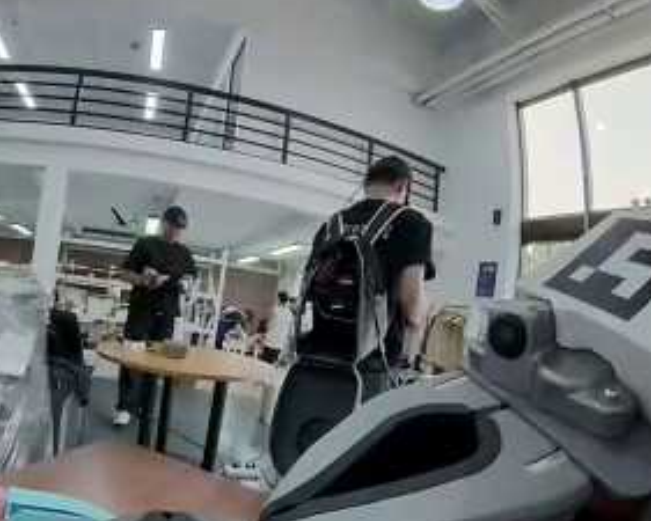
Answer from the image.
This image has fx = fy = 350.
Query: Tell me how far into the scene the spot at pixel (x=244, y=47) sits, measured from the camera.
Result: approximately 4369mm
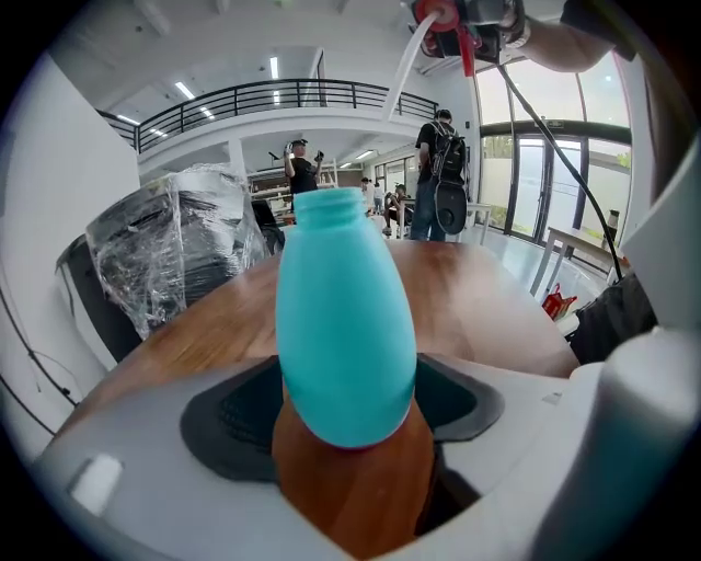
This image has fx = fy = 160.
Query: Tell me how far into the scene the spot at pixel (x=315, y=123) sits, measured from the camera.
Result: approximately 2511mm
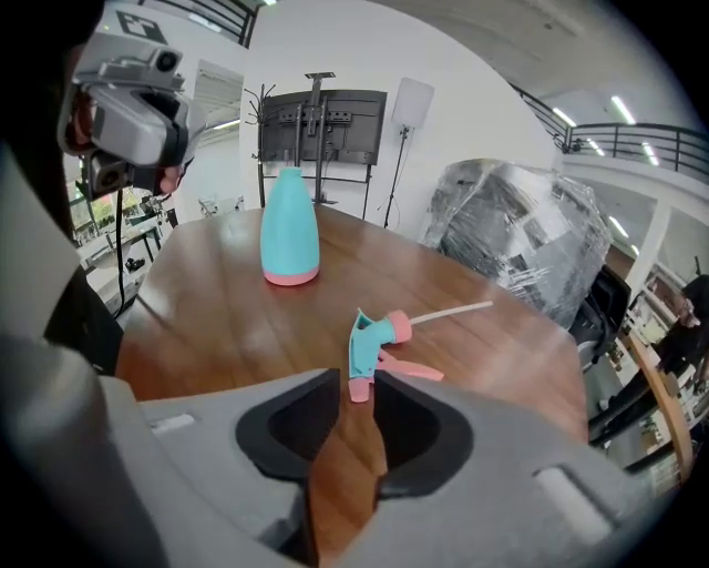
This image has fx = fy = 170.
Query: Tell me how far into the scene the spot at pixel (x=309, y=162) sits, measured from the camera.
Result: approximately 1339mm
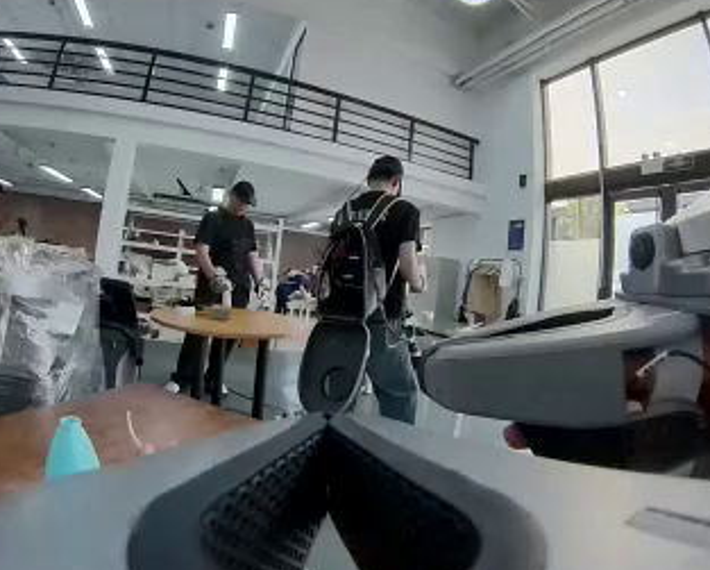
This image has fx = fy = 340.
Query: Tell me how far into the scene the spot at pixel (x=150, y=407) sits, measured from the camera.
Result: approximately 704mm
